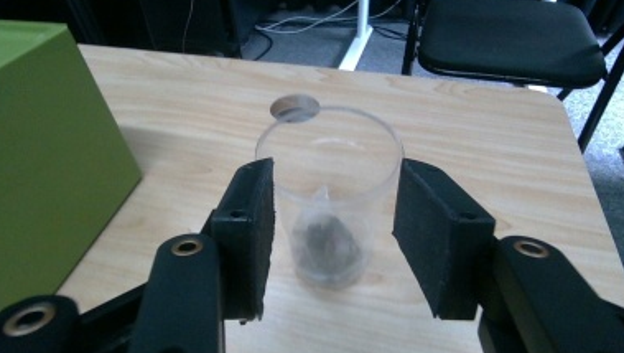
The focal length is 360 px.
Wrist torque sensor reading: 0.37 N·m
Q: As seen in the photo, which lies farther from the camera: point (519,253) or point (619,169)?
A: Point (619,169)
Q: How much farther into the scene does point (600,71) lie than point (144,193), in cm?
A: 44.4 centimeters
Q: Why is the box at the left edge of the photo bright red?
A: The box at the left edge is green, not red.
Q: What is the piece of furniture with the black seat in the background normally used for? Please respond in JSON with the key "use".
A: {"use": "sitting on"}
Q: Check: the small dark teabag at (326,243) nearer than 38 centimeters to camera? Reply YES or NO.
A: YES
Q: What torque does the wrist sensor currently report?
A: 0.37 N·m
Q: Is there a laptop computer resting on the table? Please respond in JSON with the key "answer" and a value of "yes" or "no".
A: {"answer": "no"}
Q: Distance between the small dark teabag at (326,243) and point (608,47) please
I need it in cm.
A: 94.9 centimeters
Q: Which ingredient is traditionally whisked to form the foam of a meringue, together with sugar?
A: Egg whites
